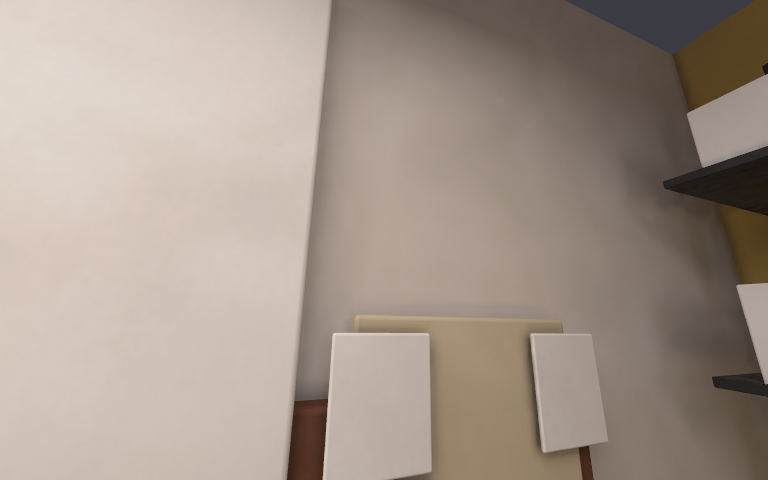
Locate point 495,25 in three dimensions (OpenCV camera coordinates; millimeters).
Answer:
(374, -720, 940)

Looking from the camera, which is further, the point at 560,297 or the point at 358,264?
the point at 560,297

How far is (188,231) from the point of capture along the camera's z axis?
0.43 metres

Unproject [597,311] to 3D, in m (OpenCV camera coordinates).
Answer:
(0.600, 0.201, 0.787)

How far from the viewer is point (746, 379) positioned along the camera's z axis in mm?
654

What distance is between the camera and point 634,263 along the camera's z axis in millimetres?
890

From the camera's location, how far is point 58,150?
39.9 centimetres

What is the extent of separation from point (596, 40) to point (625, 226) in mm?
804

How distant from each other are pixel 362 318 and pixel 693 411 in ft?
3.49

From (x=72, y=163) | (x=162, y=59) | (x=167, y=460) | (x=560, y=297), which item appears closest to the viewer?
(x=167, y=460)

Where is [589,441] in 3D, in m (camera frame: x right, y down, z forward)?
(0.422, 0.414, 0.575)

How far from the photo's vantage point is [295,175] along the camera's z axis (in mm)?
506

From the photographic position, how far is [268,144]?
1.648 feet

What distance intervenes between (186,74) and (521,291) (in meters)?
0.84

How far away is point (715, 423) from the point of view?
84.0 cm

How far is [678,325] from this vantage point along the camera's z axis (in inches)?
35.05

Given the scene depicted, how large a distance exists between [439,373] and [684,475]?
2.730 ft

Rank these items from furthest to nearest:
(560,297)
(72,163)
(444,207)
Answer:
(560,297) > (444,207) > (72,163)

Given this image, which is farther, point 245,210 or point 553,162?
point 553,162

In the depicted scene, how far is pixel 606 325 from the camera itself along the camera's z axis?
0.79m

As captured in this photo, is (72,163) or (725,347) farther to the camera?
(725,347)

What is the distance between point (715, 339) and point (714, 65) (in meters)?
1.16

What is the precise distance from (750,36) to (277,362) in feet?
6.65
